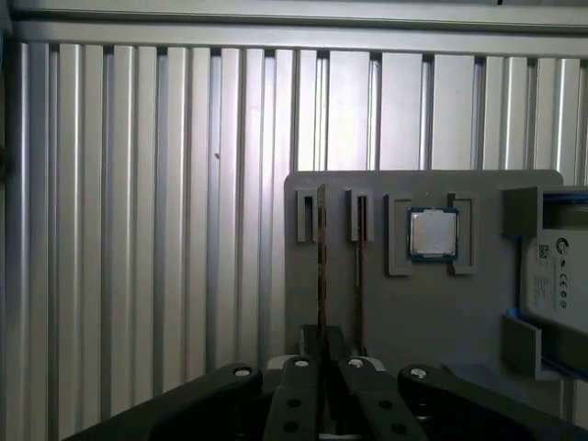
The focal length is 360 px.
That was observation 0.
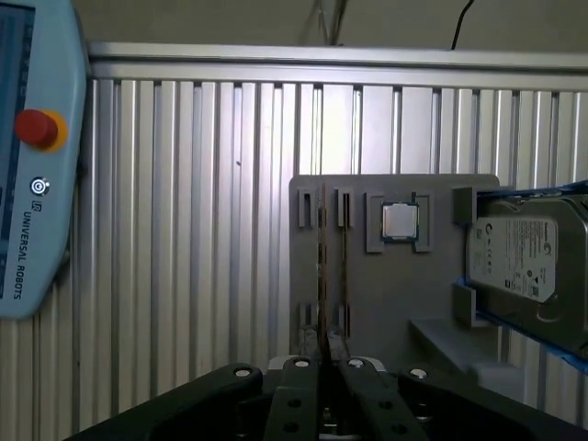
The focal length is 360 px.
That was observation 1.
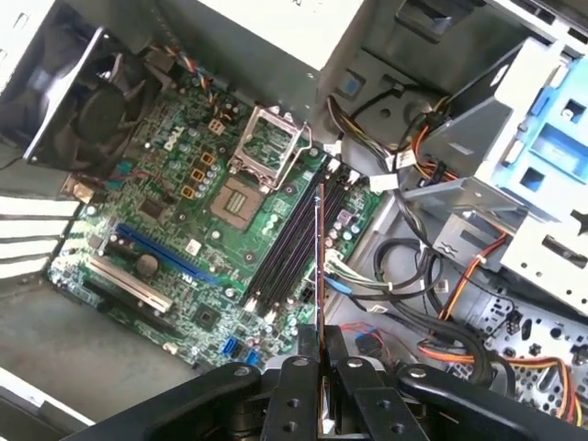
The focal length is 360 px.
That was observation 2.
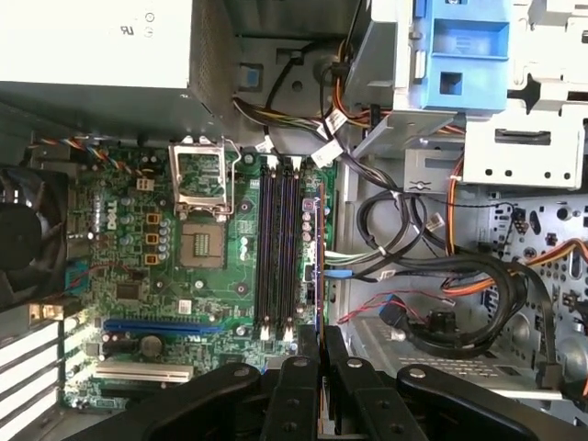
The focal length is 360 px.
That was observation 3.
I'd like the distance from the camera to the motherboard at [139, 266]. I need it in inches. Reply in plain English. Looking through the camera, the motherboard at [139, 266] is about 13.1 inches away.
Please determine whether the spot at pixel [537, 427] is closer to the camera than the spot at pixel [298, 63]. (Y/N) Y
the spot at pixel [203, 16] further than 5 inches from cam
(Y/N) Y
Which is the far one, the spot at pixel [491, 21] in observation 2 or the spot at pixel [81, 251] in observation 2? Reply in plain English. Of the spot at pixel [491, 21] in observation 2 and the spot at pixel [81, 251] in observation 2, the camera is farther from the spot at pixel [81, 251] in observation 2.
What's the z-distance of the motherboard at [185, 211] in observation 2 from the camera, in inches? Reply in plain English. The range from the camera to the motherboard at [185, 211] in observation 2 is 13.8 inches.
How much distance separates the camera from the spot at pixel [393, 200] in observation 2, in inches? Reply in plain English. The spot at pixel [393, 200] in observation 2 lies at roughly 14.0 inches from the camera.
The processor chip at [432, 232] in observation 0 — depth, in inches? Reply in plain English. The depth of the processor chip at [432, 232] in observation 0 is 9.9 inches.
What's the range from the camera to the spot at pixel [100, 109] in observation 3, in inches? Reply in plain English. The camera is separated from the spot at pixel [100, 109] in observation 3 by 9.3 inches.
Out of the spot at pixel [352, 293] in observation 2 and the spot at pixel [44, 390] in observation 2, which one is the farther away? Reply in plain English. Of the spot at pixel [352, 293] in observation 2 and the spot at pixel [44, 390] in observation 2, the more remote from the camera is the spot at pixel [352, 293] in observation 2.
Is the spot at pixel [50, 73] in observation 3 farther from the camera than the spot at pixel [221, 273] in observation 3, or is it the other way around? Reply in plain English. Measured from the camera, the farther of the spot at pixel [50, 73] in observation 3 and the spot at pixel [221, 273] in observation 3 is the spot at pixel [221, 273] in observation 3.
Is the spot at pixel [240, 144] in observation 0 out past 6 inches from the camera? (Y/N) Y
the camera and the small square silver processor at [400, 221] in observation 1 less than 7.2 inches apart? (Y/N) N
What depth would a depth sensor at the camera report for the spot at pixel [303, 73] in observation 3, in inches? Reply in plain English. The spot at pixel [303, 73] in observation 3 is at a depth of 13.2 inches.
